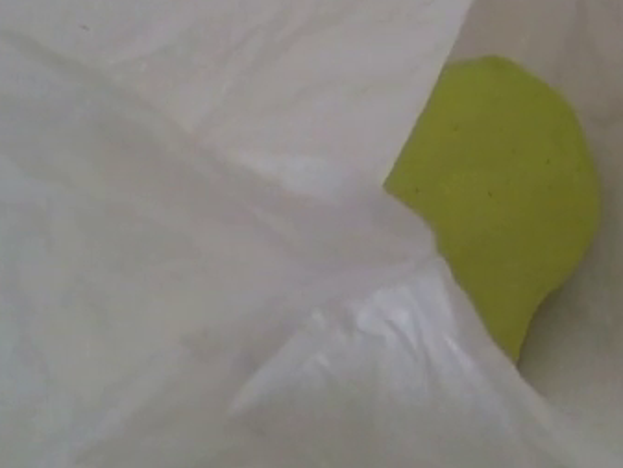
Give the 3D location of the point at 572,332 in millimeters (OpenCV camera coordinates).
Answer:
(63, 24, 170)

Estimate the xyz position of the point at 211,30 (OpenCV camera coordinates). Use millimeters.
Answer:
(-34, -71, 260)

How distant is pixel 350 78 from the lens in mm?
228

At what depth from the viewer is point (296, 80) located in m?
0.237

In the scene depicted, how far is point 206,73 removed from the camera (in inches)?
9.93

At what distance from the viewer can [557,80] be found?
0.611ft

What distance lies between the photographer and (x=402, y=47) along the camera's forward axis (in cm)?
22.5

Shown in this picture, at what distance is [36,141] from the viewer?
0.254 meters

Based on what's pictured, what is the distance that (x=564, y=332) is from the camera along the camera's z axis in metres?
0.171

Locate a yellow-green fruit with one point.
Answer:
[505, 197]

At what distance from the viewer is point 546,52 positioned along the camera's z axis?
19.0cm
